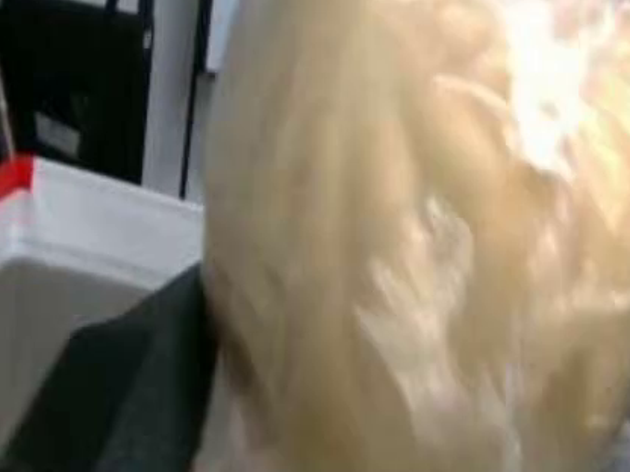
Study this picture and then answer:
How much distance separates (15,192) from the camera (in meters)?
0.306

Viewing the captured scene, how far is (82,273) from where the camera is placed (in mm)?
309

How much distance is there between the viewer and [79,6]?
7.970 ft

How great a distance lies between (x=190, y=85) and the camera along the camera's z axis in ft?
7.863

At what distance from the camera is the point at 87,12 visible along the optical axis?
2.429 m
